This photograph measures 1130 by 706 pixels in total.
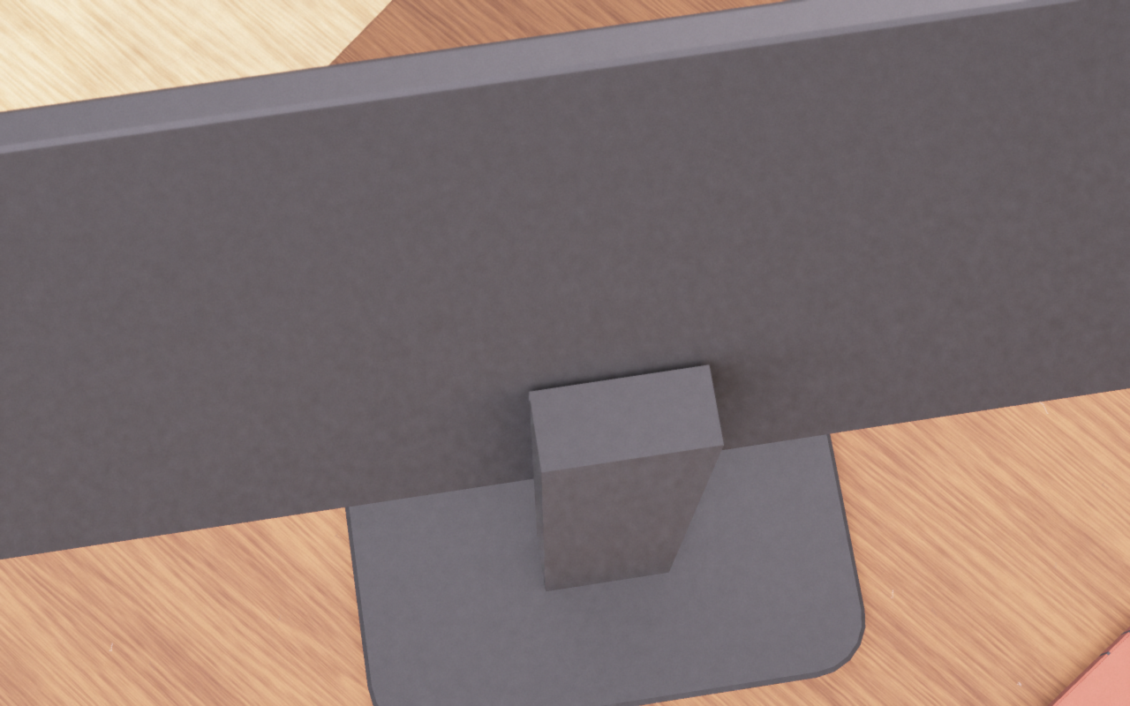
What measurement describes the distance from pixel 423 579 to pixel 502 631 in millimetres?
42

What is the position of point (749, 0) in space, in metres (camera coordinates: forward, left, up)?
(0.890, -0.089, 0.171)

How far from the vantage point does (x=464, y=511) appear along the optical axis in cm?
81.5

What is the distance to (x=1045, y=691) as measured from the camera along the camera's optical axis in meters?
0.806

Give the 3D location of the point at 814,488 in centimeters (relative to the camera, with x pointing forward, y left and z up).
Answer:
(81.9, -11.1, -6.0)

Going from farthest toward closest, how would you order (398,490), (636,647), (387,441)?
(636,647) → (398,490) → (387,441)

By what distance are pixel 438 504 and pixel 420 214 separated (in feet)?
1.436

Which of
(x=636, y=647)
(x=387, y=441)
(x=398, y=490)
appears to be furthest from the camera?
(x=636, y=647)

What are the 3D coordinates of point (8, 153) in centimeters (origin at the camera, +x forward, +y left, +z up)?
(32.6, 9.9, 3.5)

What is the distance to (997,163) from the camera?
16.42 inches

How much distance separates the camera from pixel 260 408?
20.75 inches

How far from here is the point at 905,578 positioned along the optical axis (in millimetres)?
819

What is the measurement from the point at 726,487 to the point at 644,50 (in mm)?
505

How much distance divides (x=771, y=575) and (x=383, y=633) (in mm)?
172

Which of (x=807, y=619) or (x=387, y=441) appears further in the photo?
(x=807, y=619)

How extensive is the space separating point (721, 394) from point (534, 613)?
0.234 m

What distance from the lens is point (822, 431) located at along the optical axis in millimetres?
692

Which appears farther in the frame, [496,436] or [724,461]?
[724,461]

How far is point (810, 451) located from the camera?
82.3 cm

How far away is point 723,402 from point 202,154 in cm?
30.5

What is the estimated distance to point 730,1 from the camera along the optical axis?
890 mm

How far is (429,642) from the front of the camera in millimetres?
800

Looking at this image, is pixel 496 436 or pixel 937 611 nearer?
pixel 496 436
